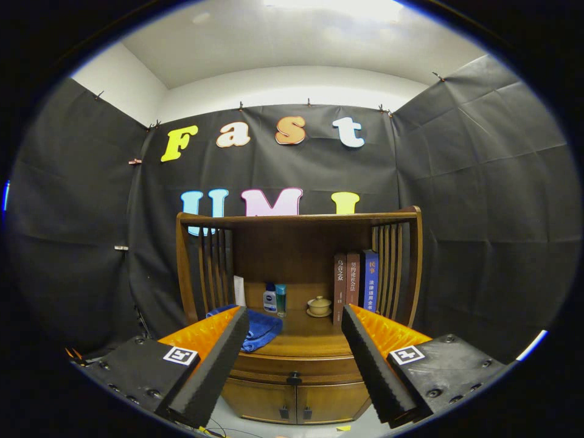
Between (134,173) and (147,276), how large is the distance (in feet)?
2.827

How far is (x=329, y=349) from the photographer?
39.1 cm

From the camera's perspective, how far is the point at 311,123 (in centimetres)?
126.1

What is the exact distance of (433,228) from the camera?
2.922 ft

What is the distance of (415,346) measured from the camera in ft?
0.198

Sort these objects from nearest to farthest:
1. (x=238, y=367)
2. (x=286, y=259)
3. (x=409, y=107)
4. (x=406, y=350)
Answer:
(x=406, y=350)
(x=238, y=367)
(x=286, y=259)
(x=409, y=107)

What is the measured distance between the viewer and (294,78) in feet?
4.615

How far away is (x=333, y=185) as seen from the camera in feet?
3.778

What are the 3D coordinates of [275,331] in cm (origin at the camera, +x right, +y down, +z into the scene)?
(-5.0, 36.6, 47.8)

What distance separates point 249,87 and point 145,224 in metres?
1.548

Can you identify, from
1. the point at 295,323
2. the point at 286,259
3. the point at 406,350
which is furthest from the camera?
the point at 286,259

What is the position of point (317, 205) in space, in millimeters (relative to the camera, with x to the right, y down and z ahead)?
(146, -90, 1124)

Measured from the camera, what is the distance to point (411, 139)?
3.641ft

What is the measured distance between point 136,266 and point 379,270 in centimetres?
144.4

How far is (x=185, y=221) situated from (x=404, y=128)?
1.547 meters

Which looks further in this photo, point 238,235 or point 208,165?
point 208,165

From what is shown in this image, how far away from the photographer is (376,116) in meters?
1.296

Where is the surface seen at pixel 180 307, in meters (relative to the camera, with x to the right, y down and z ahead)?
(-0.772, 0.683, 1.078)

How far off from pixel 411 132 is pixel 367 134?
334 millimetres

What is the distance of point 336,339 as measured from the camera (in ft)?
1.438

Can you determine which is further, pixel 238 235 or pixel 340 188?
pixel 340 188

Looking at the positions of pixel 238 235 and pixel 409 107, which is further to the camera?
pixel 409 107

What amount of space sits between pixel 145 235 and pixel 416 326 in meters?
1.840
